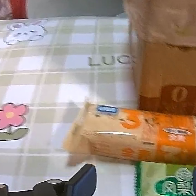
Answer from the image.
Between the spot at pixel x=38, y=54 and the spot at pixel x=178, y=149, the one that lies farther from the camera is the spot at pixel x=38, y=54.
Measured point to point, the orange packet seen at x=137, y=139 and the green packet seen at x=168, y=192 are 4.8 centimetres apart.
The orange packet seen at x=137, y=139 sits 19.9 centimetres from the camera.
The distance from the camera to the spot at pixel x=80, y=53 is 34.1 centimetres.
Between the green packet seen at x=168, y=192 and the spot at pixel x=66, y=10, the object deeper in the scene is the spot at pixel x=66, y=10.
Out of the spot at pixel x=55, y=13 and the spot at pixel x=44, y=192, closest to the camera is the spot at pixel x=44, y=192.
